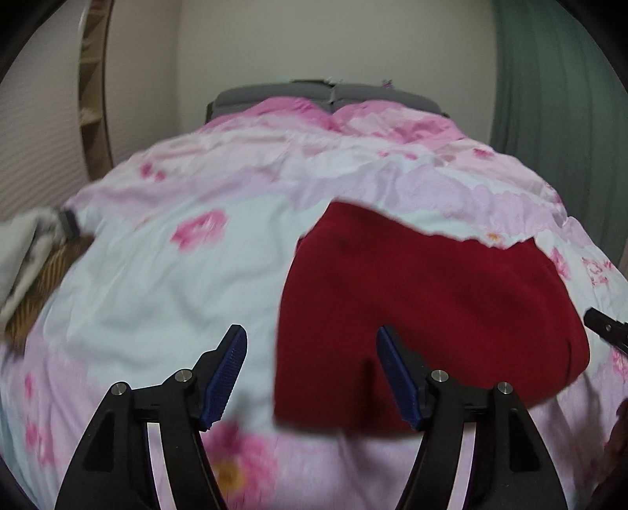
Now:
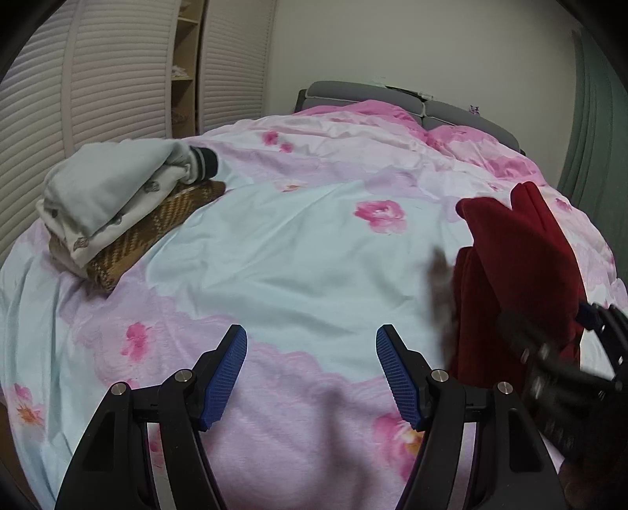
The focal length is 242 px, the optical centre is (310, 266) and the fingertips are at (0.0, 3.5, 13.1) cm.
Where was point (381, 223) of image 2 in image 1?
[194, 240]
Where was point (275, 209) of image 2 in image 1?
[121, 250]
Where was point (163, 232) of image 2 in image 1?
[48, 294]
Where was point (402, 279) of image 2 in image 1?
[207, 296]
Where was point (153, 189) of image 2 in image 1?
[31, 261]
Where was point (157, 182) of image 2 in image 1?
[33, 253]
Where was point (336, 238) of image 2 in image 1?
[151, 269]
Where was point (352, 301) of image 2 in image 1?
[157, 331]
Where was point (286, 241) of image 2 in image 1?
[119, 282]
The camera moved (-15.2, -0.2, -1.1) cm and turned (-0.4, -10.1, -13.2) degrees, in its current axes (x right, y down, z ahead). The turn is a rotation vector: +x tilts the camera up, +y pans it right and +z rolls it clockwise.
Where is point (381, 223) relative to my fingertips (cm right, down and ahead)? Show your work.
Match in image 1: (194, 240)
Lens distortion: too large to triangulate
Depth by eye: about 26.8 cm
Right of the camera: about 8.2 cm
Down from the camera: about -5.1 cm
Offset = (right, down, depth) - fingertips = (8.2, -5.1, 26.8) - (0.0, 3.5, 13.1) = (8.2, -8.6, 13.7) cm
Would the fingertips close on that exact spot? no
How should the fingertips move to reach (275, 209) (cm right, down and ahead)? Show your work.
Match in image 1: (121, 250)
Lens distortion: too large to triangulate
Depth by eye: about 30.8 cm
Right of the camera: about -4.5 cm
Down from the camera: about -7.5 cm
Offset = (right, down, depth) - fingertips = (-4.5, -7.5, 30.8) - (0.0, 3.5, 13.1) = (-4.5, -11.0, 17.7) cm
Would the fingertips close on that exact spot? no
